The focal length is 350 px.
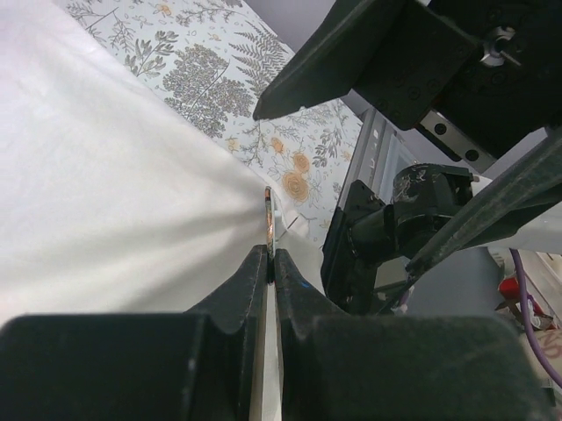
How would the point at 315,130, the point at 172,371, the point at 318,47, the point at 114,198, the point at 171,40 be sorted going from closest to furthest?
the point at 172,371, the point at 318,47, the point at 114,198, the point at 171,40, the point at 315,130

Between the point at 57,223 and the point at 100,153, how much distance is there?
0.223ft

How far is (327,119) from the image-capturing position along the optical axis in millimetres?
517

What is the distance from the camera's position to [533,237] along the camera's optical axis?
0.331m

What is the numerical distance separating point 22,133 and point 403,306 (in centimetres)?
45.0

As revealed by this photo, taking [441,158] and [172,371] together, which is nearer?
[172,371]

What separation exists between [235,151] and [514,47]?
27.5cm

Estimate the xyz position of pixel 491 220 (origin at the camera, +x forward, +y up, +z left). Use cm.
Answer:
(10.9, -0.2, -7.0)

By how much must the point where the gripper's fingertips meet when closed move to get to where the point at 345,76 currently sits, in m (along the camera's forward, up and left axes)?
(0.014, 0.083, -0.035)

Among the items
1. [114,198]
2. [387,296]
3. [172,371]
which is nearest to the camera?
[172,371]

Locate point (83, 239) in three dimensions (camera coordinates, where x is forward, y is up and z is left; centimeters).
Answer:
(25.9, -2.0, 14.4)

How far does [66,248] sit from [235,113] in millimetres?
235

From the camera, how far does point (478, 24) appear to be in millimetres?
149

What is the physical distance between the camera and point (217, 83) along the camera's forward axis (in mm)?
403

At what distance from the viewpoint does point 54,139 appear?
0.274 metres

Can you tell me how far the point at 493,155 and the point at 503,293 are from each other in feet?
1.950

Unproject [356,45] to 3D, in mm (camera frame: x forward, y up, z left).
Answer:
(147, 72, -35)

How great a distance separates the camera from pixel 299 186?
0.419 meters

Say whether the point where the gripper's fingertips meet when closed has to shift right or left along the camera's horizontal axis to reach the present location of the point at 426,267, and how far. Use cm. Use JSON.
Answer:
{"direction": "right", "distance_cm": 5.1}

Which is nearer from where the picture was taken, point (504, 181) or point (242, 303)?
point (242, 303)

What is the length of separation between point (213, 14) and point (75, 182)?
308 mm

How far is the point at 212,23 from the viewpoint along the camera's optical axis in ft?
1.450

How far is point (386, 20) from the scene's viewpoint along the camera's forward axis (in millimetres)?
152

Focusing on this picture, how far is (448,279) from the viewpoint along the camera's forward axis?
1.815 feet

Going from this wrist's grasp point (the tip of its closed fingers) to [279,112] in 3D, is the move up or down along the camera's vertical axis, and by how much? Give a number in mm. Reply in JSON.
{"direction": "up", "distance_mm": 60}

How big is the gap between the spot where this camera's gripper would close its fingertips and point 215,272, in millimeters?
157

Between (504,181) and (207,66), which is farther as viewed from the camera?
(207,66)
